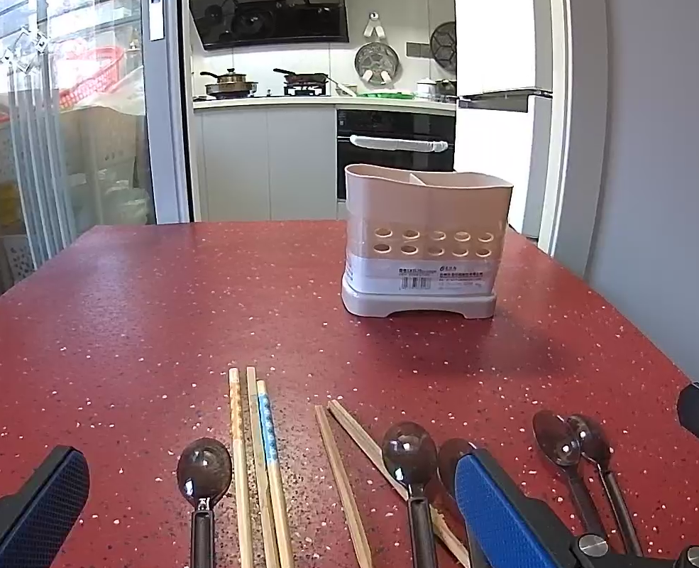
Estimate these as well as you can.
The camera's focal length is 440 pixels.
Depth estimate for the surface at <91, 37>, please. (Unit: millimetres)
I'd estimate 625 mm.
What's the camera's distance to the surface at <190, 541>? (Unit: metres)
I'd say 0.177 m.
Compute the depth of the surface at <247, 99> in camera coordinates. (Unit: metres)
Estimated at 2.004 m.
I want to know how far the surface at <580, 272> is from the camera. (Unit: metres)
0.658 m from the camera.
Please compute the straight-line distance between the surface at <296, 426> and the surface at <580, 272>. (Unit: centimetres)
58.4 cm
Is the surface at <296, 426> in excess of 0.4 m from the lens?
No.
